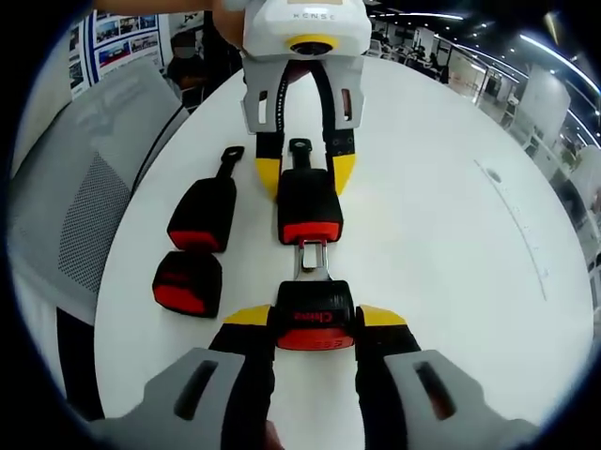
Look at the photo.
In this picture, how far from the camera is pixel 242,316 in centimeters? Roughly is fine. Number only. 9
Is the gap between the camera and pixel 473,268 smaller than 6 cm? no
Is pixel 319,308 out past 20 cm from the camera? no
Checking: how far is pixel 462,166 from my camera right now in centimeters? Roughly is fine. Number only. 25
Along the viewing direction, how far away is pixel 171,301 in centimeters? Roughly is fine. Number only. 11
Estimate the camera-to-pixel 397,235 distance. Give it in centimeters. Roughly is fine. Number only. 18
